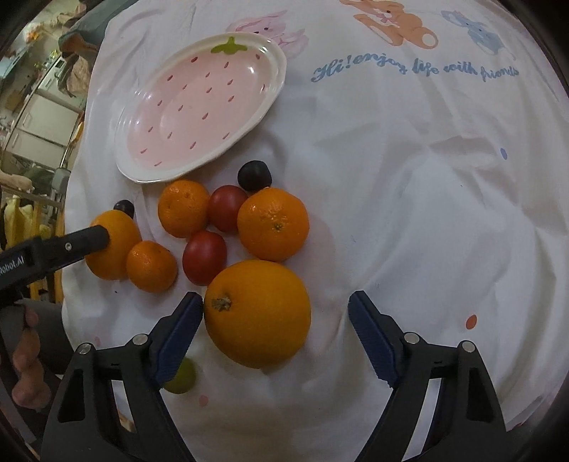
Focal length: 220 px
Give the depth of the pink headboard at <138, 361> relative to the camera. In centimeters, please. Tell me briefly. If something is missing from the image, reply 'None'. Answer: None
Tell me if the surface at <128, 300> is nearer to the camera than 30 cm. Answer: Yes.
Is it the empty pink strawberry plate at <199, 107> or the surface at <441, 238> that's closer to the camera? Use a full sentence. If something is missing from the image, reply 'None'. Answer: Depth-wise, of the empty pink strawberry plate at <199, 107> and the surface at <441, 238>, the nearer is the surface at <441, 238>.
